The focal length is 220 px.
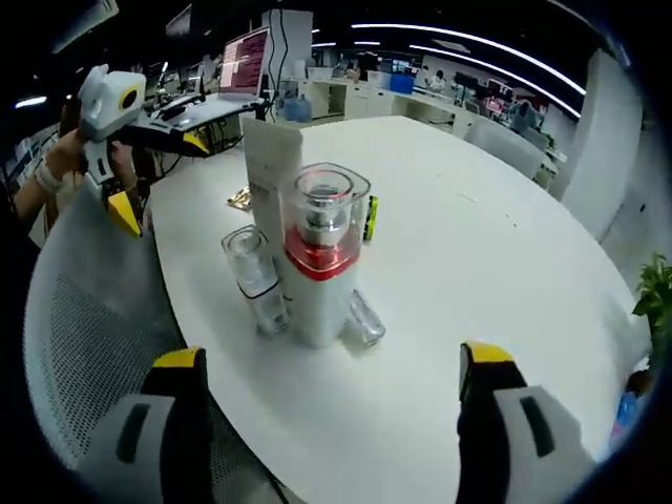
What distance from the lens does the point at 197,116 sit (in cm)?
44.2

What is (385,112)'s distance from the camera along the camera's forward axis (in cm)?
221.5

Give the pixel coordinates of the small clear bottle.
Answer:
[363,318]

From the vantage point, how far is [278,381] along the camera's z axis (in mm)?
177

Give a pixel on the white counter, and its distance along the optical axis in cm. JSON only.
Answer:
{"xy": [494, 263], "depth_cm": 29.4}

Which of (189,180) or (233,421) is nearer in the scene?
(233,421)

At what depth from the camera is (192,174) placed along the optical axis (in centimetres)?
44.6

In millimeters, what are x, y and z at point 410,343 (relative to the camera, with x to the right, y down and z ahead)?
(81, 98, 210)

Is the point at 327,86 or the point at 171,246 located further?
the point at 327,86

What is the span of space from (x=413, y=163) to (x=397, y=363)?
49.4cm

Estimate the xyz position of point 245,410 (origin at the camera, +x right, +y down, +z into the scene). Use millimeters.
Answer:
(-81, 146, 153)

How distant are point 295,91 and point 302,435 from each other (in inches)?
164.33

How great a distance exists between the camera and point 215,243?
0.961 ft

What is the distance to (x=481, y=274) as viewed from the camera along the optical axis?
277 millimetres

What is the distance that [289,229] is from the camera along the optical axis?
0.119m

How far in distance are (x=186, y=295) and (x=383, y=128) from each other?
2.688 ft

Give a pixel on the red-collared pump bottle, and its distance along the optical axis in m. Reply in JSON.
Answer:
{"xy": [320, 256], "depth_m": 0.114}

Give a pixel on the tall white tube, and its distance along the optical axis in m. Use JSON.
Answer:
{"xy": [271, 169], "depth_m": 0.118}

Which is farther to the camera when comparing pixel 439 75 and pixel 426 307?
pixel 439 75

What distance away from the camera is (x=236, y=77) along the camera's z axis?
19.41 inches

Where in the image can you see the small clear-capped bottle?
[252, 275]

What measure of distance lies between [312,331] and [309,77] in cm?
391.2
